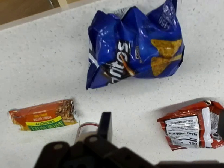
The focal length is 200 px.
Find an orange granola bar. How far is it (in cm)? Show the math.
Position in the image: (41, 116)
Endpoints: (12, 122), (74, 111)
Size in the image = √((74 - 12)² + (122 - 111)²) = 63 px
Real size ≈ 11.4 cm
Depth = focal length × real size / size in the image = 200 × 11.4 / 63 = 36.2 cm
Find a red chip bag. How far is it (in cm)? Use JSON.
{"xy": [183, 131], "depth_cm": 32.8}
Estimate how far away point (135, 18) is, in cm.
21.8
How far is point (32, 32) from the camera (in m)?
0.268
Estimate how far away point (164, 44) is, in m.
0.225
